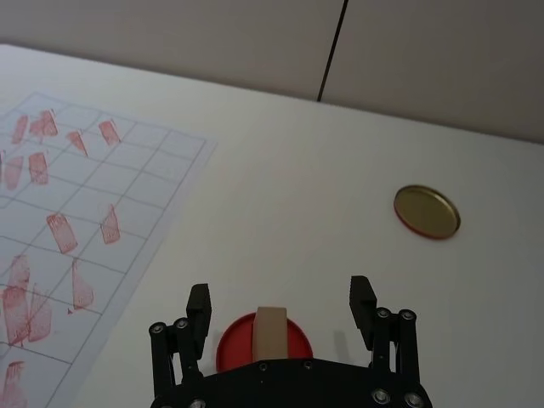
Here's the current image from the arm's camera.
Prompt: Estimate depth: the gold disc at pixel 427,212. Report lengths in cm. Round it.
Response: Roughly 33cm from the viewpoint.

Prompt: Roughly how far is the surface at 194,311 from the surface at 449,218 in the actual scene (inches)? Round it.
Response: Estimated: 11in.

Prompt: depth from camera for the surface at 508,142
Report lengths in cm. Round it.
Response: The camera is 42cm from the surface at 508,142.

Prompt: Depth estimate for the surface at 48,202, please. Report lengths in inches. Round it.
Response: Maybe 11in.

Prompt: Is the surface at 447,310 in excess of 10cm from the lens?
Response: Yes

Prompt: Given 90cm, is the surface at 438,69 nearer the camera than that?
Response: Yes

